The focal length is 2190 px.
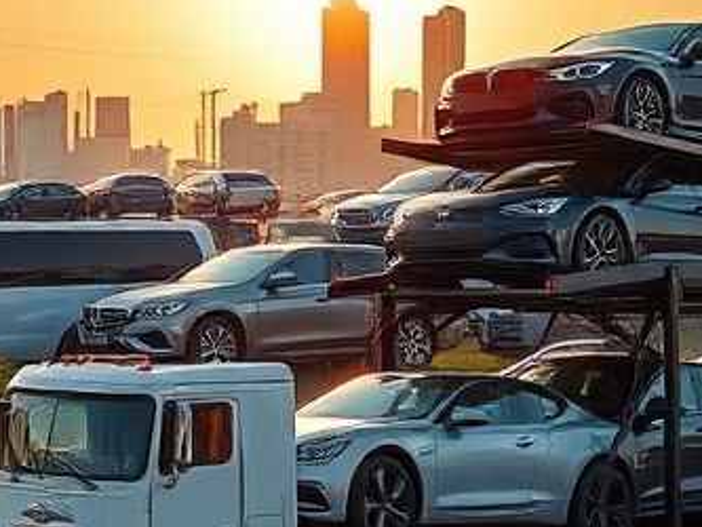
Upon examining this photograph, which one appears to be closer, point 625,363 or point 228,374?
point 228,374

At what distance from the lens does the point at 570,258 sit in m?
14.7

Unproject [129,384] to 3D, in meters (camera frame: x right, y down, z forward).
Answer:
(-1.30, 0.71, 12.97)

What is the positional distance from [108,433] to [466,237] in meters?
3.34

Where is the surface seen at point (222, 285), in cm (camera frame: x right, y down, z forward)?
(-165, 29, 2836)

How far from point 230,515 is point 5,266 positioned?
17.0m

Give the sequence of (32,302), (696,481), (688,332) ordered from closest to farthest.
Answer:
(696,481), (32,302), (688,332)

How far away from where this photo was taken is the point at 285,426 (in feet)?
43.7

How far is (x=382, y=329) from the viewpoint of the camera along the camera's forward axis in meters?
16.4

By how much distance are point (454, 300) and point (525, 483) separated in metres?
1.94

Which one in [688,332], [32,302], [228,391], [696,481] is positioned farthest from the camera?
[688,332]

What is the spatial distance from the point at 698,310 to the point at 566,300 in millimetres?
1942

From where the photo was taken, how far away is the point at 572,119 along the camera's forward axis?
1518cm

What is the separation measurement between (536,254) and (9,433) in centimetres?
371

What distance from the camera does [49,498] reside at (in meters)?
13.1

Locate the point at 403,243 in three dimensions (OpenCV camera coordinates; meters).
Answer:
(0.38, -0.14, 15.83)

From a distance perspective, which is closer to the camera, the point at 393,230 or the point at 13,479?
the point at 13,479

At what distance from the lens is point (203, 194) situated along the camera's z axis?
180 feet

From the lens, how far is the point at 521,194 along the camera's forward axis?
14.9 metres

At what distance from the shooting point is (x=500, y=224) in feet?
48.9

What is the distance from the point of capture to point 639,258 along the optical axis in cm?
1517

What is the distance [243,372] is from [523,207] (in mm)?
2608
